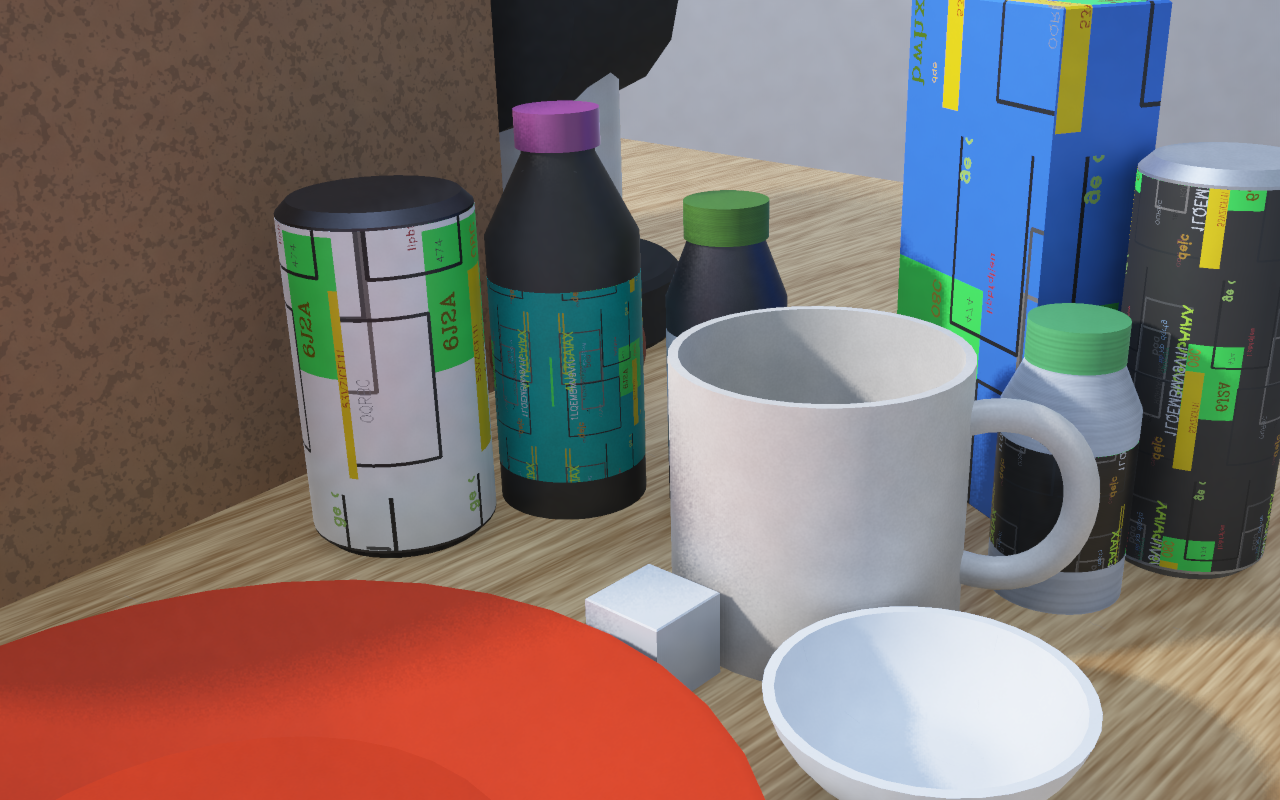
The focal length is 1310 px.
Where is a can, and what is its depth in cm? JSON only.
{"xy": [389, 361], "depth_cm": 42.4}
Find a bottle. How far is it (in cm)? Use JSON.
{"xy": [566, 323], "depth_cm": 45.1}
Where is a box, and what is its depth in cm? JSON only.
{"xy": [1022, 169], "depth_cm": 42.0}
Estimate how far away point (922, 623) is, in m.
0.361
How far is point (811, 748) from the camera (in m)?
0.306
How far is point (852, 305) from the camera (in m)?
0.711
